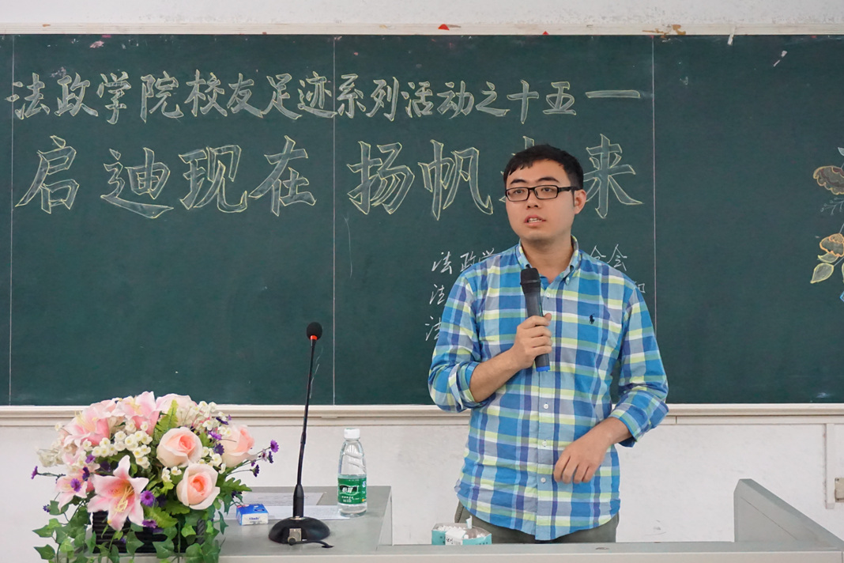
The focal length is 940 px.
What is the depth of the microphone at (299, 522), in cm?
172.5
